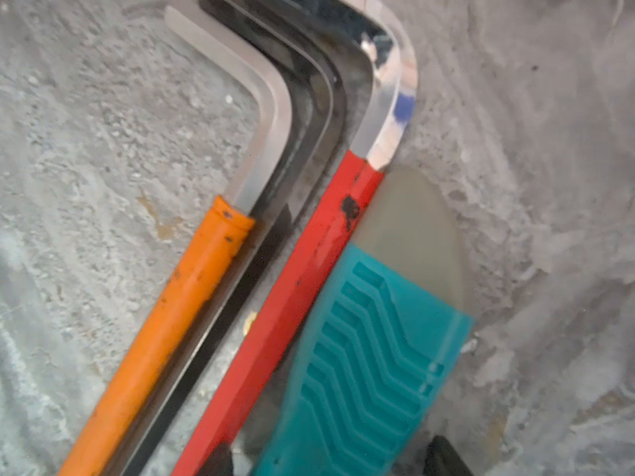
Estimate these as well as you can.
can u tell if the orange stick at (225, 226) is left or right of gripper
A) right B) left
B

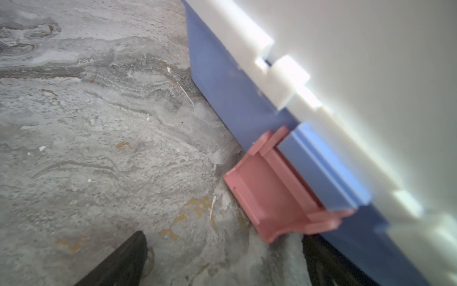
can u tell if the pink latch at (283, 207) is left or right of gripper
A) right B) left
A

